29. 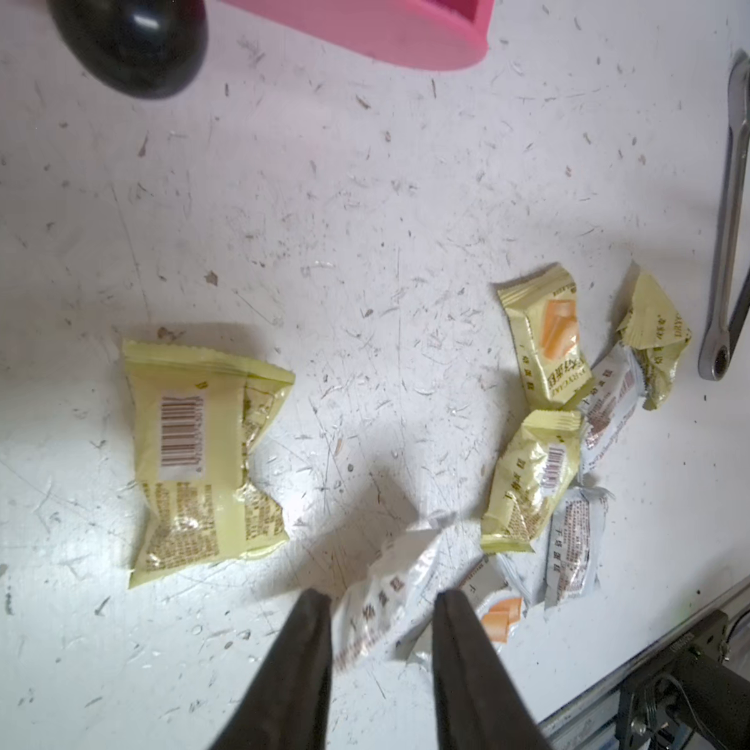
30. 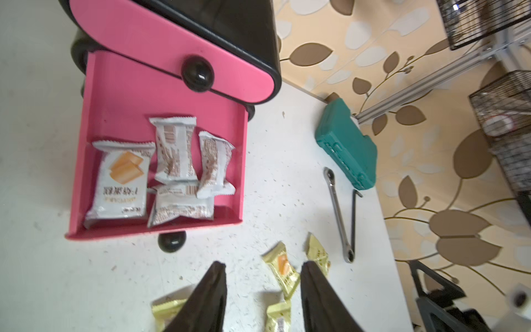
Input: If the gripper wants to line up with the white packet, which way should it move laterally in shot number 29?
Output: right
